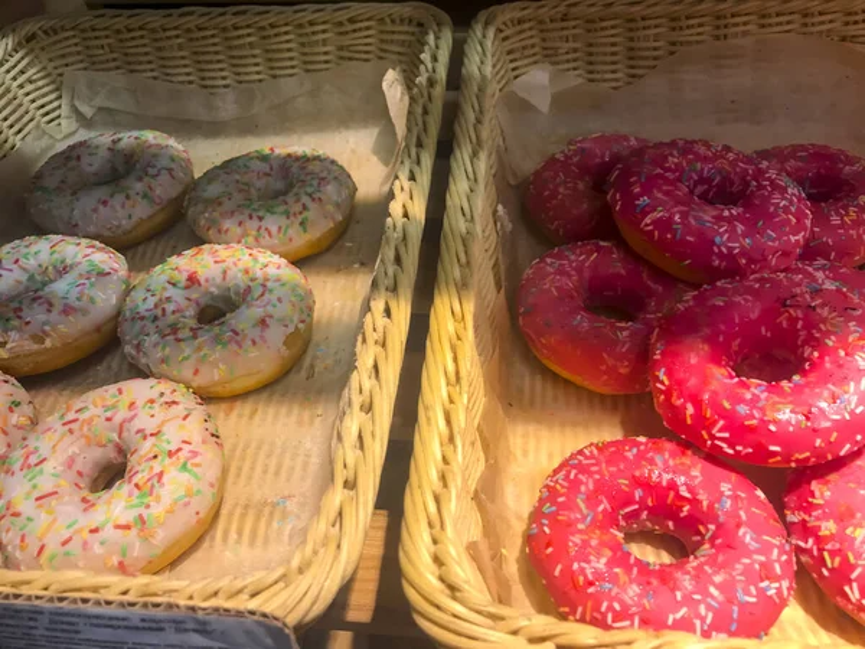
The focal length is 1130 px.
1. From the image, estimate how long the donut at (676,508) really is. Answer in a sentence.
The overall length of the donut at (676,508) works out to 96mm.
2. Along the viewing direction, how far away is the donut at (676,508)? Answer in a sentence.
The photo places the donut at (676,508) at a depth of 427mm.
